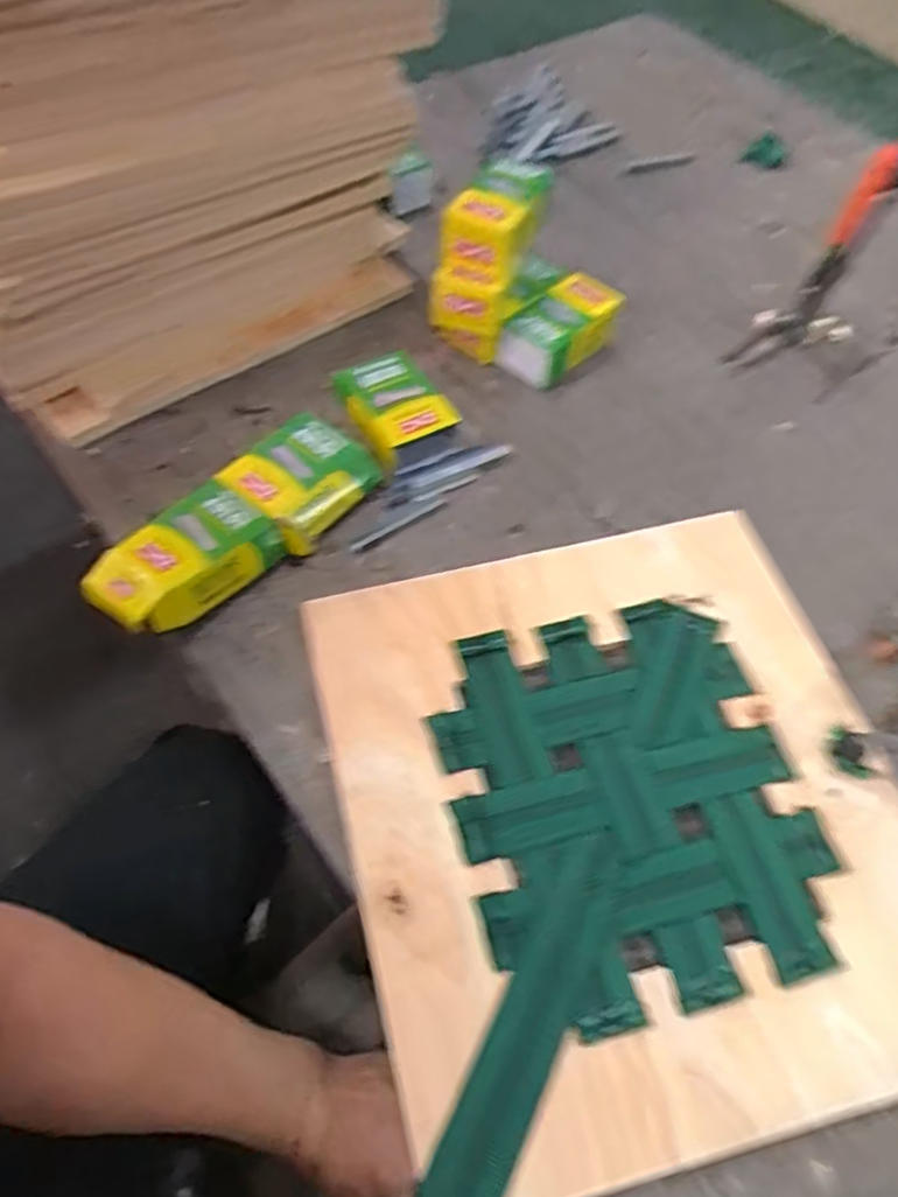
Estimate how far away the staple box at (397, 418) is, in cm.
73.3
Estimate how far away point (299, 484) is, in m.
0.665
